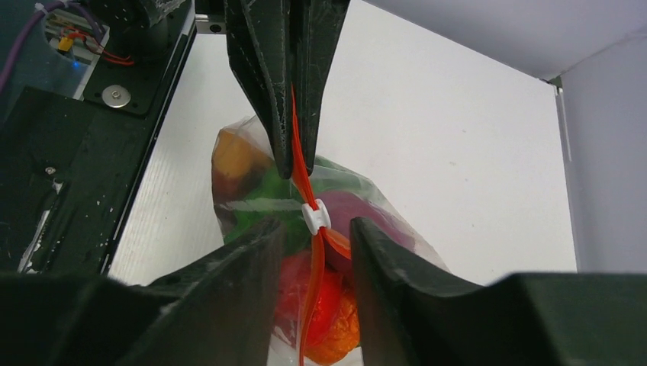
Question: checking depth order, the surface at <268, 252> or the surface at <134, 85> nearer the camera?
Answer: I'd say the surface at <268, 252>.

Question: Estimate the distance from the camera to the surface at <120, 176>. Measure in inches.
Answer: About 14.5 in from the camera.

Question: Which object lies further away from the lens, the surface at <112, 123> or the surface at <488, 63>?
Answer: The surface at <488, 63> is the more distant one.

